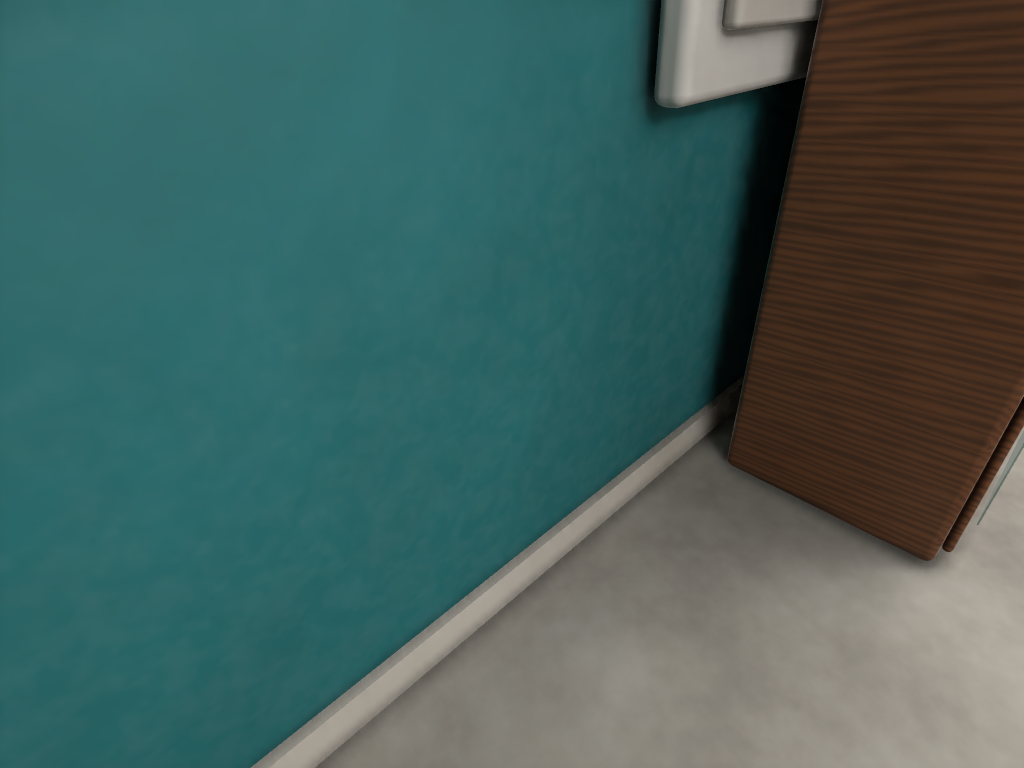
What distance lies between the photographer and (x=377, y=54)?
1.932ft

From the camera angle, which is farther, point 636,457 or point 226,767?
point 636,457

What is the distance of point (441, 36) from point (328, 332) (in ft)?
1.187

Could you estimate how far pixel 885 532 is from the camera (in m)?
1.235

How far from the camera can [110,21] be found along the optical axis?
43.8cm

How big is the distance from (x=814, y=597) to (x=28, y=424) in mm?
1307

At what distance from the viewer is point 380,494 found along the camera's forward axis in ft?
2.730

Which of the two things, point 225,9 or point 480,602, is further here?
point 480,602

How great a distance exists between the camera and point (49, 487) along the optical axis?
0.530m

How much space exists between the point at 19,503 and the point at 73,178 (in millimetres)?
302

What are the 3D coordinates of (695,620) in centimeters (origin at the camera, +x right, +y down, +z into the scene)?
(37.0, 47.6, 112.3)

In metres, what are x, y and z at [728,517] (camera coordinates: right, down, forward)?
(0.521, 0.322, 1.344)

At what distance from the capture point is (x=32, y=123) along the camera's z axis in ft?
1.409

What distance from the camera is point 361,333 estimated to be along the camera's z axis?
2.310 ft

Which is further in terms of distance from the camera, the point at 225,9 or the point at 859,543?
the point at 859,543

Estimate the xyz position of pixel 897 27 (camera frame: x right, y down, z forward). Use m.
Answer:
(0.603, -0.558, 0.873)

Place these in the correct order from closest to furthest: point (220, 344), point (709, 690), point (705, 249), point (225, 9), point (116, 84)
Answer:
point (116, 84) < point (225, 9) < point (220, 344) < point (709, 690) < point (705, 249)

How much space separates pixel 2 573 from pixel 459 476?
1.878 ft

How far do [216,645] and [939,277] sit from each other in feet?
4.159

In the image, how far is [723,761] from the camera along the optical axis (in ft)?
2.991

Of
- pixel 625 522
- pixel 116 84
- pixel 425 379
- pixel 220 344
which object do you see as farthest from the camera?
pixel 625 522

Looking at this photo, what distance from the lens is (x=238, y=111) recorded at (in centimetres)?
52.1

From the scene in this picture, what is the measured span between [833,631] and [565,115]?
106.8 cm
